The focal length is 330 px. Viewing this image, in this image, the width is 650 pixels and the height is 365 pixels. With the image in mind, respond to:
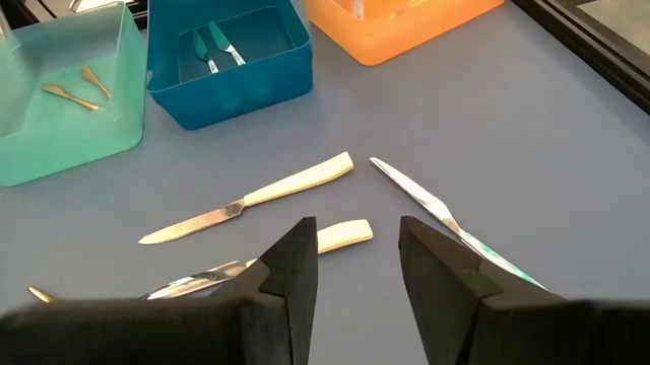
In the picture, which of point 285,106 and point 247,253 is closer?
point 247,253

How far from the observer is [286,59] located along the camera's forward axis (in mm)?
351

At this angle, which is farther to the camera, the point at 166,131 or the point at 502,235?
the point at 166,131

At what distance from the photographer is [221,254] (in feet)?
0.965

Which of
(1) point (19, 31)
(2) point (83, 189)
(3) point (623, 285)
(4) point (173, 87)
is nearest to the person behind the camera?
(3) point (623, 285)

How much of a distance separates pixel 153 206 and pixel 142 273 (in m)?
0.072

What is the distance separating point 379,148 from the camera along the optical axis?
13.36 inches

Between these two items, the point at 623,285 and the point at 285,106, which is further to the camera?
the point at 285,106

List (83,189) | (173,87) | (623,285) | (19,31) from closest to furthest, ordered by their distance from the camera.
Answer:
1. (623,285)
2. (173,87)
3. (83,189)
4. (19,31)

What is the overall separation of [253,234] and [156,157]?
16.6cm

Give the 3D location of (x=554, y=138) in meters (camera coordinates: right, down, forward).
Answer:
(0.221, -0.043, 0.316)

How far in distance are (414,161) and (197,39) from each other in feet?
1.303

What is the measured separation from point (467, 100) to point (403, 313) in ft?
0.790

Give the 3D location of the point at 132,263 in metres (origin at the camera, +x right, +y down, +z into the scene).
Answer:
(-0.177, 0.074, 0.303)

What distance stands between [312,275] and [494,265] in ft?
0.148

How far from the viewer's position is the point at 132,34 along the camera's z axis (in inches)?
18.33

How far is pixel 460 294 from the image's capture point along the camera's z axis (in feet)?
0.216

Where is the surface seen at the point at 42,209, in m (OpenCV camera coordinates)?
(-0.308, 0.029, 0.357)

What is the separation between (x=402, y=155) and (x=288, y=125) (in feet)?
0.438

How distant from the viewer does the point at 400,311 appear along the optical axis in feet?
0.808

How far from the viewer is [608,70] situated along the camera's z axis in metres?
0.350

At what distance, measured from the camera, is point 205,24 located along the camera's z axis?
1.736 ft

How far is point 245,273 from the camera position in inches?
2.75
